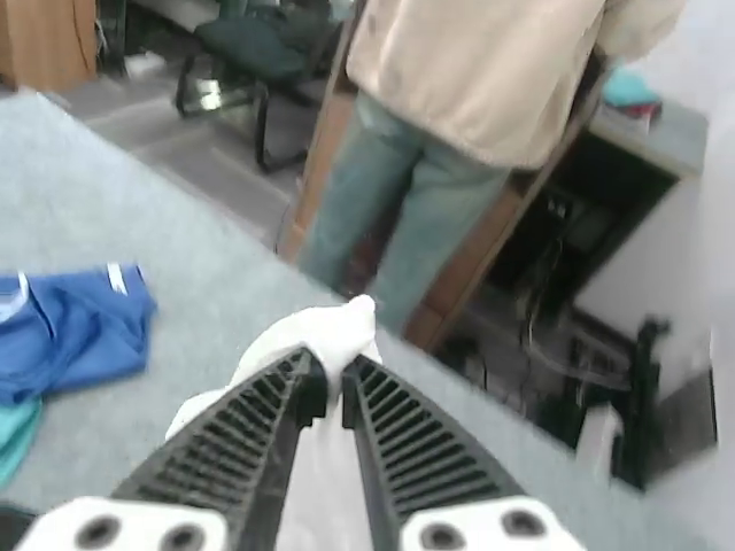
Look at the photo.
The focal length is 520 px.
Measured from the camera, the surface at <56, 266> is 0.5m away.
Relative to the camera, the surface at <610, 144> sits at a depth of 1.3m.
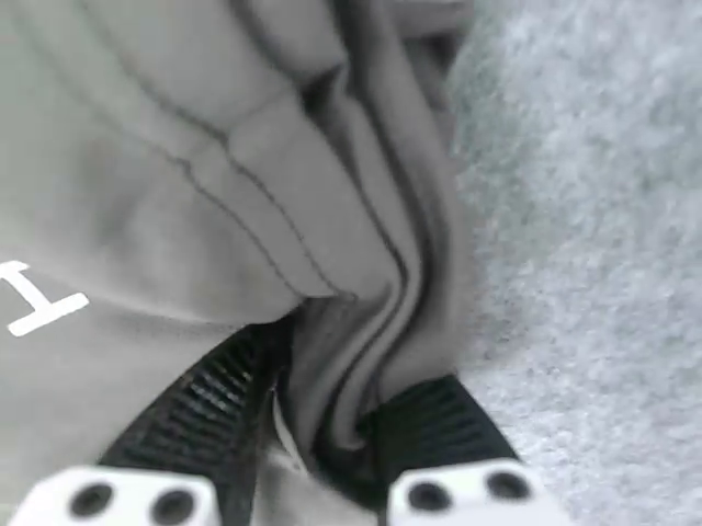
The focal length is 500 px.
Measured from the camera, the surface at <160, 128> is 0.1m away.
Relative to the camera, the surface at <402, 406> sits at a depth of 0.1m.
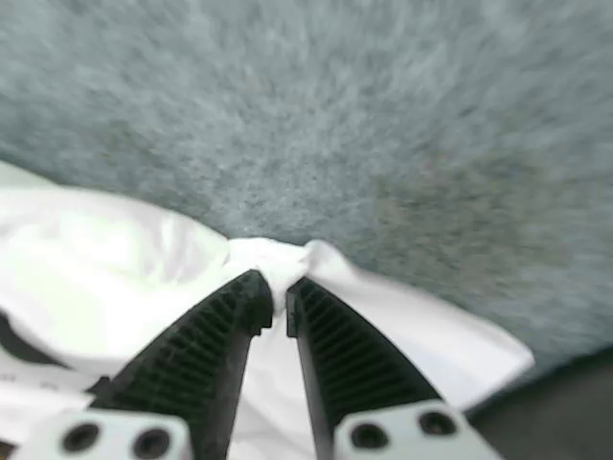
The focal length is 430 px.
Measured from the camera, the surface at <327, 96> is 0.1m away.
